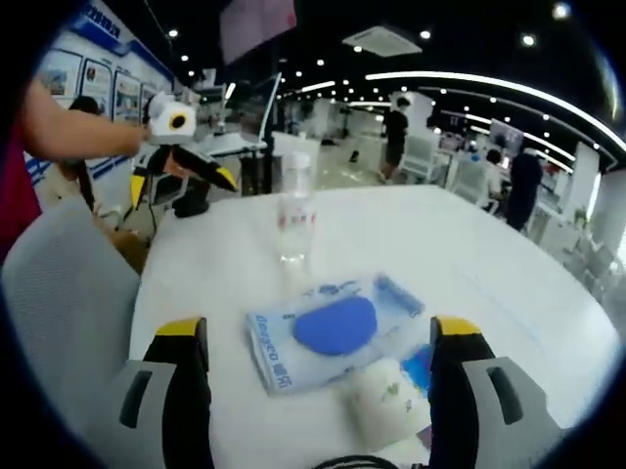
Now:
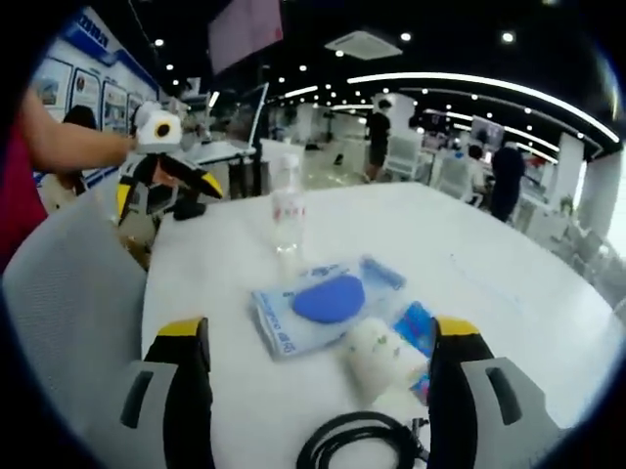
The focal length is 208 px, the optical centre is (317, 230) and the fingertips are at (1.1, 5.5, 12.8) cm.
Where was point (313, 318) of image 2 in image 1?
[316, 348]
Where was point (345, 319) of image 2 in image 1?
[352, 352]
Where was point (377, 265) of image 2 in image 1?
[392, 285]
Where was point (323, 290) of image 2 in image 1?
[329, 314]
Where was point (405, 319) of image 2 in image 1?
[420, 356]
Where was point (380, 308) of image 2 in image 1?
[392, 340]
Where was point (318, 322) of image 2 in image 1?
[321, 354]
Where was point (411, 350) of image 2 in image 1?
[423, 401]
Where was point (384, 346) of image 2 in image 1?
[395, 397]
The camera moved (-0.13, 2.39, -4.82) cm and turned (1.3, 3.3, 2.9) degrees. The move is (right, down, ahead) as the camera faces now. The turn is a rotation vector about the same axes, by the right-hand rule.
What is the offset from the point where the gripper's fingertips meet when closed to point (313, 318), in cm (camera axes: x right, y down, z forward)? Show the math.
Match in image 1: (316, 348)
Lens distortion: too large to triangulate
Depth by eye ≈ 24.9 cm
Right of the camera ≈ -0.5 cm
Down from the camera ≈ 11.2 cm
Offset = (right, down, depth) - fingertips = (-0.5, 11.2, 24.9) - (1.1, 5.5, 12.8) = (-1.6, 5.7, 12.1) cm
Would the fingertips close on that exact spot? no
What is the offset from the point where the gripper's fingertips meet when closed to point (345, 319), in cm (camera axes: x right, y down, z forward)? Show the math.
Match in image 1: (352, 352)
Lens distortion: too large to triangulate
Depth by eye ≈ 24.8 cm
Right of the camera ≈ 3.7 cm
Down from the camera ≈ 11.5 cm
Offset = (right, down, depth) - fingertips = (3.7, 11.5, 24.8) - (1.1, 5.5, 12.8) = (2.6, 6.0, 12.0) cm
Would the fingertips close on that exact spot? no
